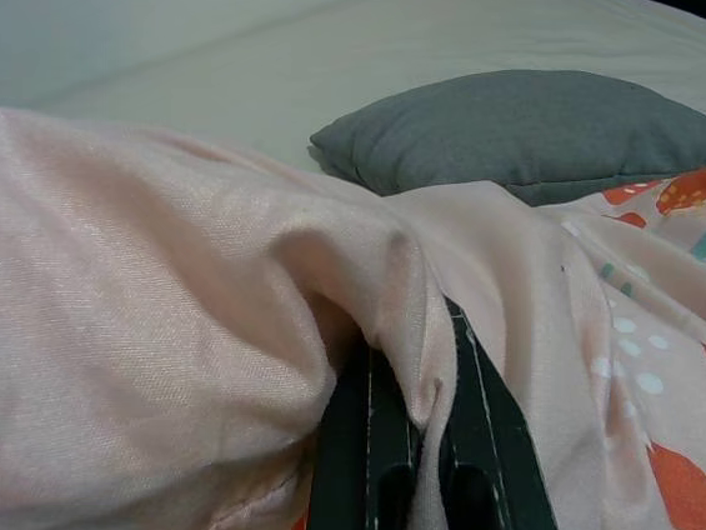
Tell me which of the spot at (594, 176) and the spot at (662, 379) sits nearer to the lens.
The spot at (662, 379), I think.

In the actual world, the spot at (372, 256) is how far from the spot at (594, 176)?
About 17.7 inches.

Has the spot at (306, 449) got more than 2 inches of space between it and the camera?
yep

Out of the spot at (195, 5) and the spot at (19, 214), which is closer in?
The spot at (19, 214) is closest.

Depth to the spot at (632, 433), please.
The depth is 4.2 inches.

the depth at the spot at (372, 256)?
I'd say 2.9 inches.

How far is it from the spot at (195, 5) over to the spot at (632, 433)?
approx 38.5 inches

Please compute the straight-line distance between the spot at (662, 379) and the spot at (19, 214).
Close to 5.4 inches.

